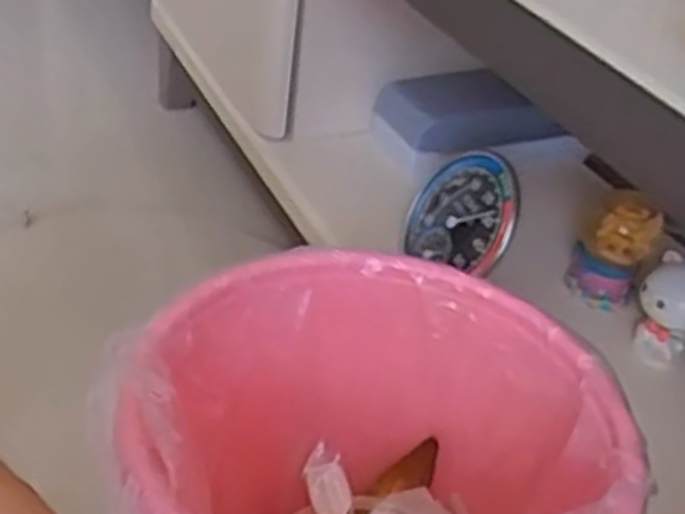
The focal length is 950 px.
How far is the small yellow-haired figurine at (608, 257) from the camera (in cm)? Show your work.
Edges: (641, 195), (585, 302)
Actual span: about 10.1 cm
Span in pixels = sqrt((641 - 585)^2 + (302 - 195)^2) = 121 px
Distance from the camera = focal length * actual span / span in pixels = 950 * 10.1 / 121 = 79.3 cm
